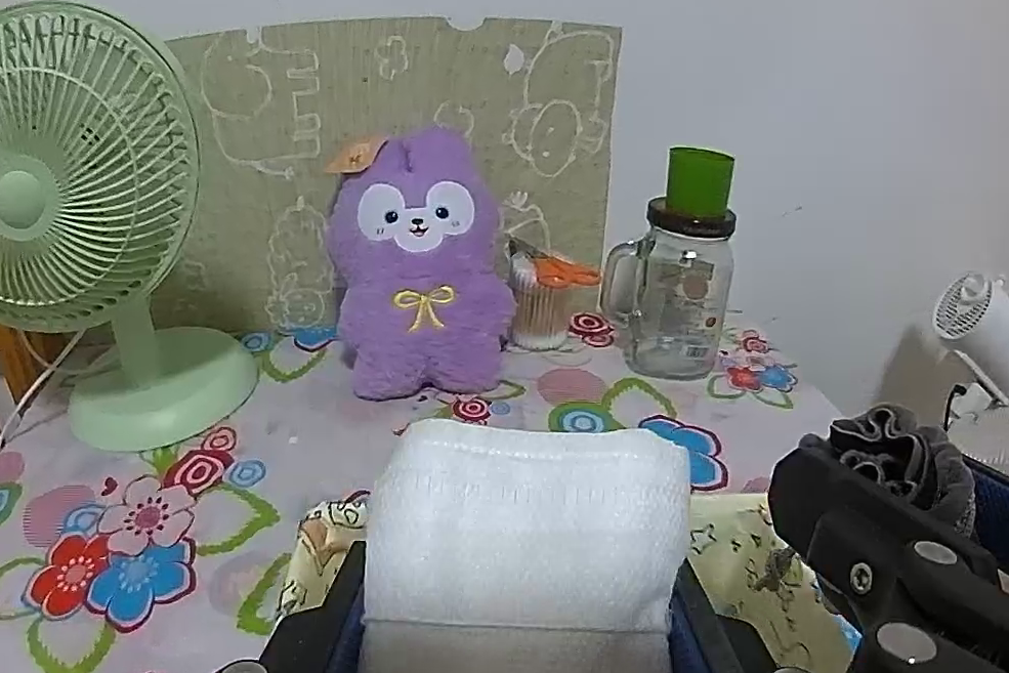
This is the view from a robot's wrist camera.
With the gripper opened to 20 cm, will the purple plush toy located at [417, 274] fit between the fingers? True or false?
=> true
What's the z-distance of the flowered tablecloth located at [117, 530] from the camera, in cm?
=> 33.3 cm or so.
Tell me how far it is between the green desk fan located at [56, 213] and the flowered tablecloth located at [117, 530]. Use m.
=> Just about 0.195 m.
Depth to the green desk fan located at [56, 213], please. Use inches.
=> 10.7 in.
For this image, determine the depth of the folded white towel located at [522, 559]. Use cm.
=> Roughly 9.3 cm from the viewpoint.
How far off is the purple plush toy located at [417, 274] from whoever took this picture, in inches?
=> The depth is 17.6 in.
